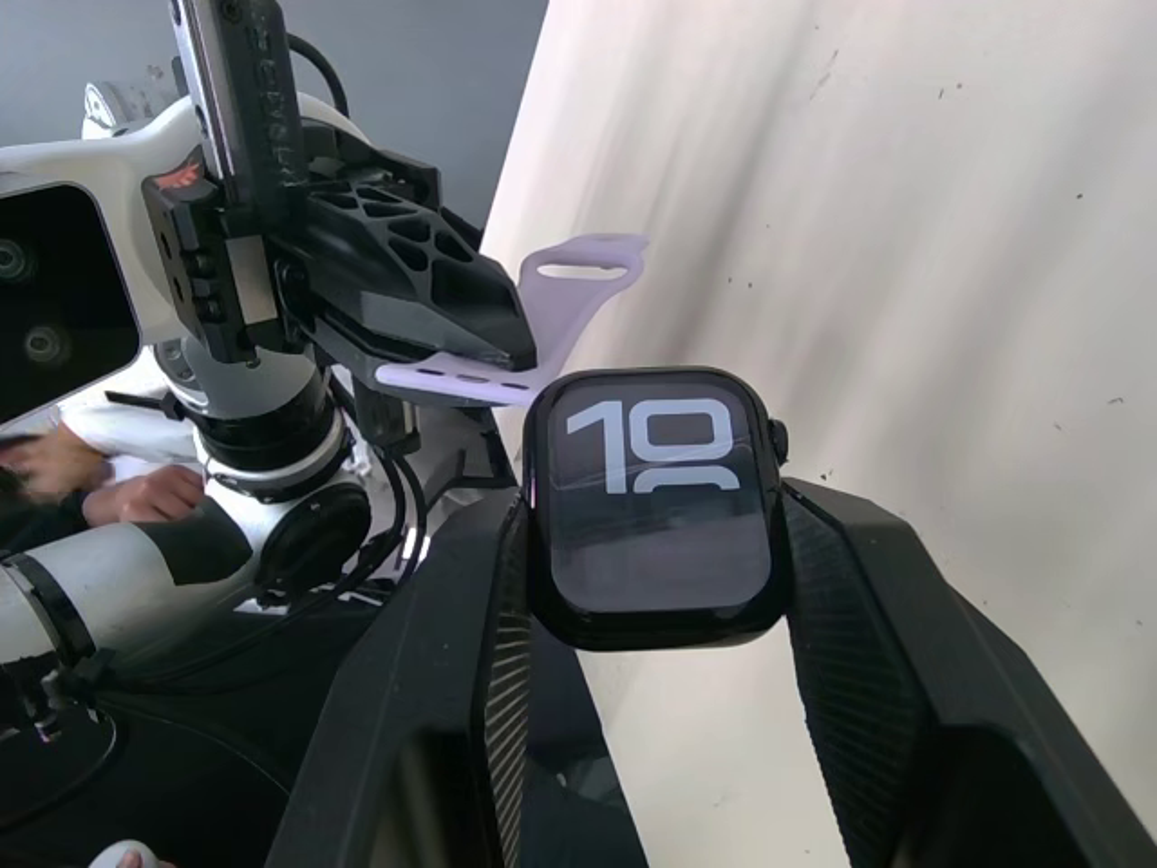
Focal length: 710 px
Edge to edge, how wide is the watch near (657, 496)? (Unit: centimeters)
3.3
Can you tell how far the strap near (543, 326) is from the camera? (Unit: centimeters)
12.8
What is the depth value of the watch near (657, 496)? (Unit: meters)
0.095
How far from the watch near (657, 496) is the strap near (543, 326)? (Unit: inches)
1.8
